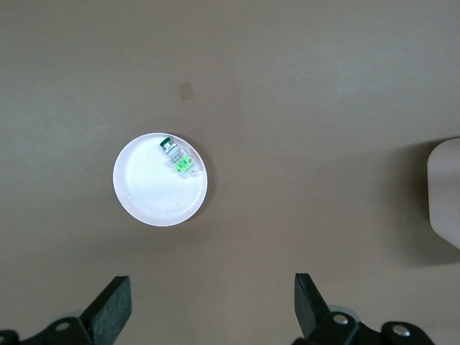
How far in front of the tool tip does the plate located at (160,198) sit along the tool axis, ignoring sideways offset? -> It's 39.6 centimeters.
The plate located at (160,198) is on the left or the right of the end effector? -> Pretty sure it's left.
